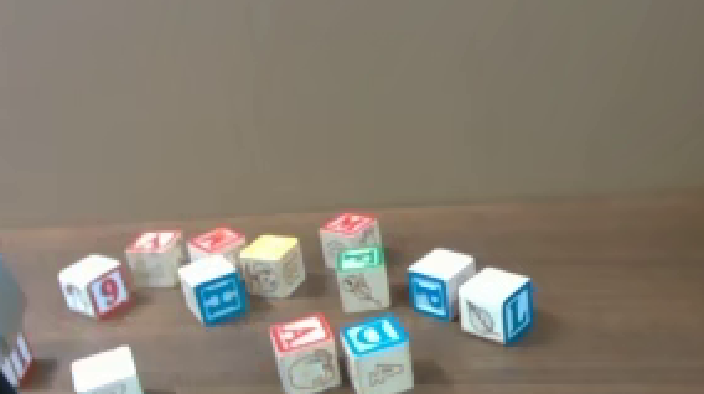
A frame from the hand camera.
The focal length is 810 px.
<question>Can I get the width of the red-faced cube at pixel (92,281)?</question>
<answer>Somewhere near 39 mm.</answer>
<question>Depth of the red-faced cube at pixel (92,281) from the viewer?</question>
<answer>That's 521 mm.</answer>
